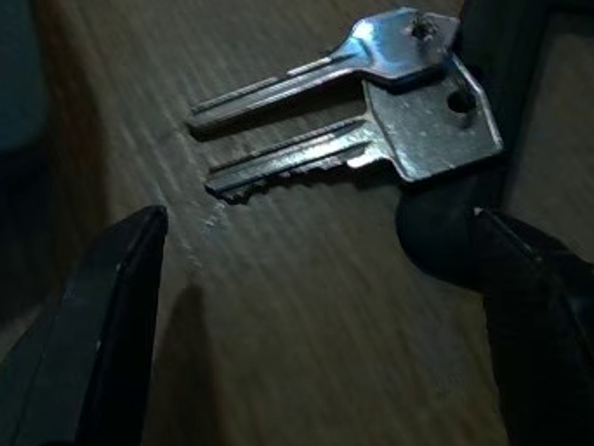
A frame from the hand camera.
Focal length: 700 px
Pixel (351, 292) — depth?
Somewhere near 4.7 inches.
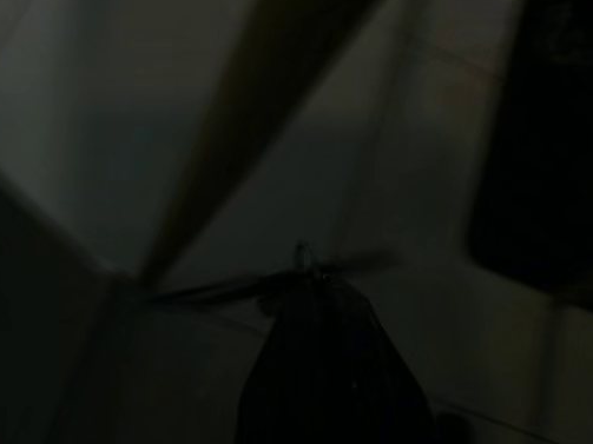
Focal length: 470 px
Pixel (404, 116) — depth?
Somewhere near 33.1 inches.
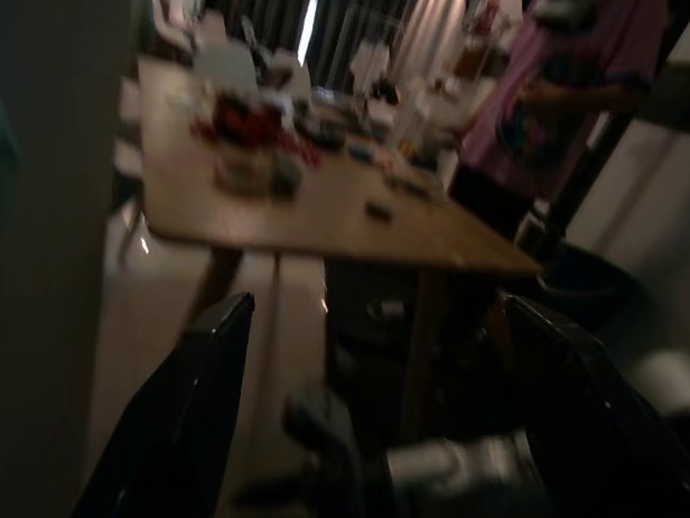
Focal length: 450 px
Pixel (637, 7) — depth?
Somewhere near 38.1 inches.
